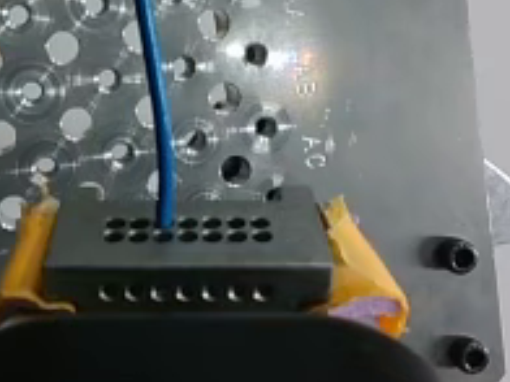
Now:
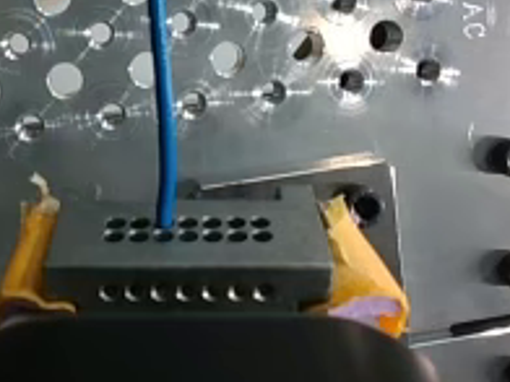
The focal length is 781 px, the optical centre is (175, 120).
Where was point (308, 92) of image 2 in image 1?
hidden
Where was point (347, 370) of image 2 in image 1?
on the gripper
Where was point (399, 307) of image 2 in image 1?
on the gripper
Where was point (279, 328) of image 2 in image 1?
on the gripper
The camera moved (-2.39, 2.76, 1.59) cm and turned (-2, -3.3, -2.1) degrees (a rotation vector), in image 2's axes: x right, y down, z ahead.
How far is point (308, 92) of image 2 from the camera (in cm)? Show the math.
In image 1: hidden, so can't triangulate
Depth ≈ 19.5 cm
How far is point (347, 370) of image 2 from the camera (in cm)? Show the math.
In image 1: it moves with the camera, so can't triangulate
Depth ≈ 7.6 cm
